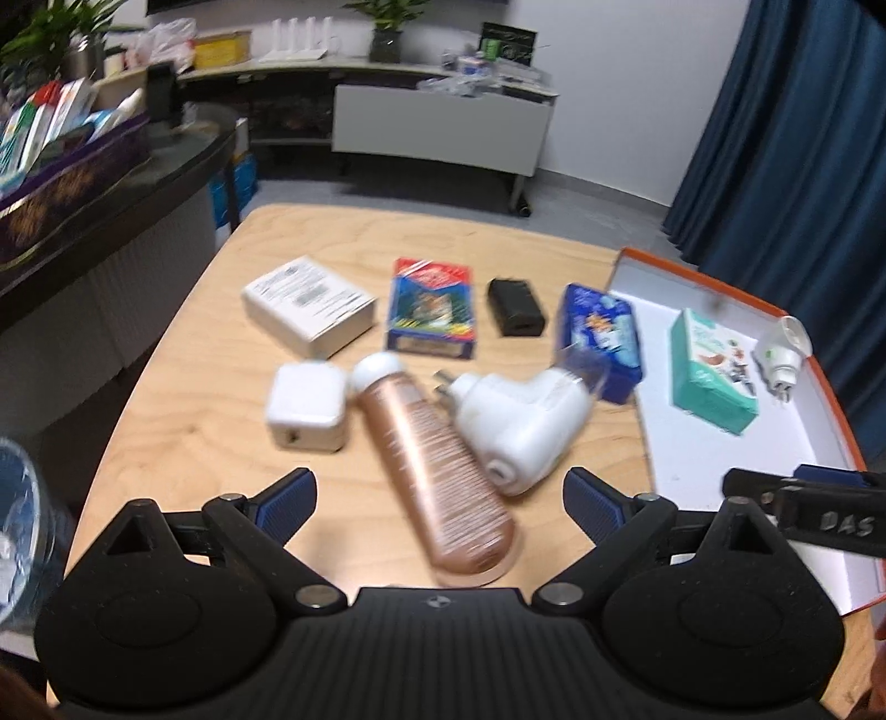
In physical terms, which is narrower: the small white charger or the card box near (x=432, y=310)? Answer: The small white charger
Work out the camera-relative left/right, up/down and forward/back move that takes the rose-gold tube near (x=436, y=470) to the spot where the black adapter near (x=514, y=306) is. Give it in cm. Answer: Right 5.5 centimeters, then up 9.5 centimeters, then forward 9.7 centimeters
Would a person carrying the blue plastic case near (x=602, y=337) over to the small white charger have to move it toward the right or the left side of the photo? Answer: Left
